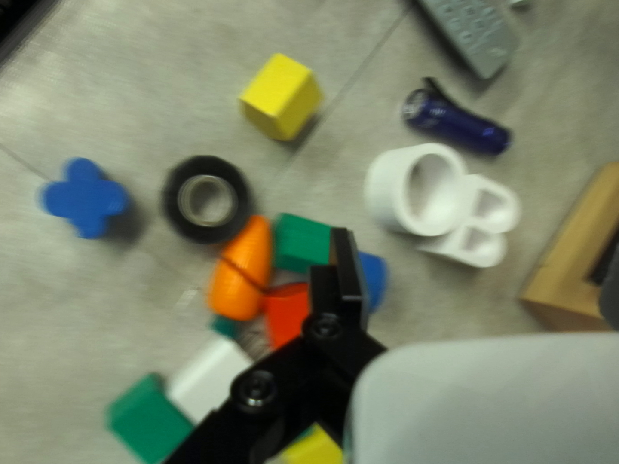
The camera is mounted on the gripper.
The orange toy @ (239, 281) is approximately 1.3 in in width.
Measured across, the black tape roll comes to 2.1 in.
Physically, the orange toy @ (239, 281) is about 2.7 in in length.
